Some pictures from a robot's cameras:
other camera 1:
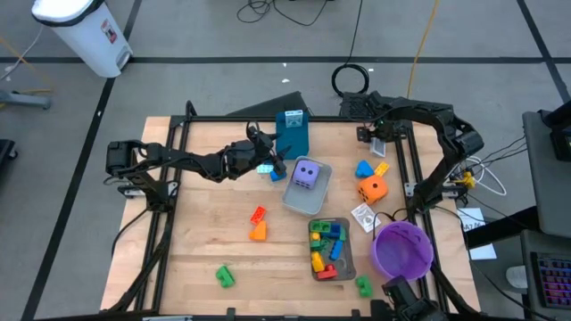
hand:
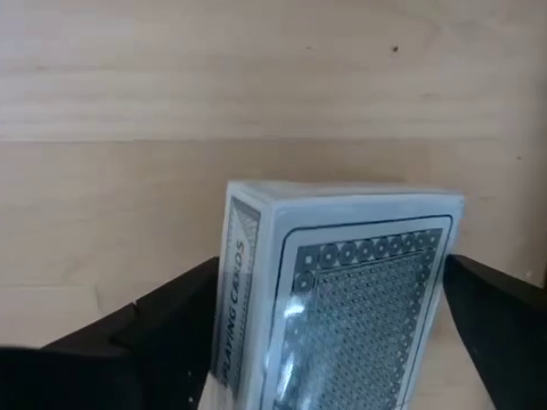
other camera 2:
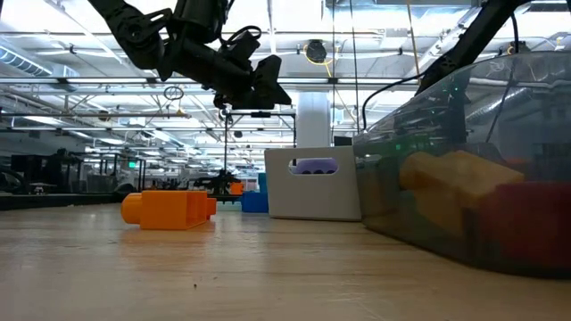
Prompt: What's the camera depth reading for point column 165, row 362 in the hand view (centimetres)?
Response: 7 centimeters

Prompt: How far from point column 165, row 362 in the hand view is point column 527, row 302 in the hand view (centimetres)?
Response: 7 centimeters

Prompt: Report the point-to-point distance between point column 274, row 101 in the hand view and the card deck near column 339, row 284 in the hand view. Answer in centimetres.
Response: 5 centimeters

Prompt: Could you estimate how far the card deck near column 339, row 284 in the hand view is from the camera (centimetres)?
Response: 9 centimeters

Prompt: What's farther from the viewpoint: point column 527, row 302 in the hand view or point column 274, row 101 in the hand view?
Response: point column 274, row 101 in the hand view

